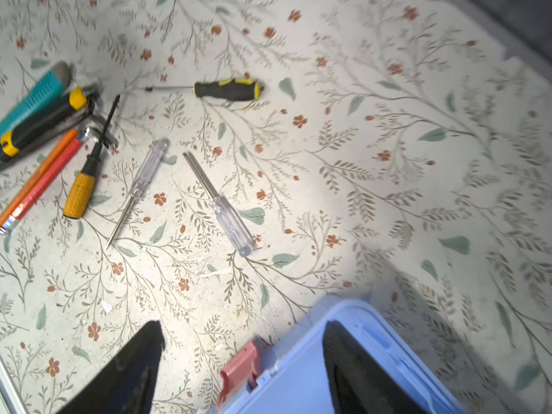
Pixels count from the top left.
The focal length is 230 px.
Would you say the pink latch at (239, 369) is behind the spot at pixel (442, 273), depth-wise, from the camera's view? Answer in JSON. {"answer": false}
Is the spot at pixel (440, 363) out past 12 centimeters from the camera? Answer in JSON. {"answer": true}
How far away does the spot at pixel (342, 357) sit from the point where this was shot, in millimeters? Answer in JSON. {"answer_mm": 82}
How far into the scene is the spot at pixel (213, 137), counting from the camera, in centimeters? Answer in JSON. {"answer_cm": 29.3}
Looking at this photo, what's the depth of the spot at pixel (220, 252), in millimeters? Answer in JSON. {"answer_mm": 276}
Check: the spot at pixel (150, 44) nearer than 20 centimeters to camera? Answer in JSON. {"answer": false}
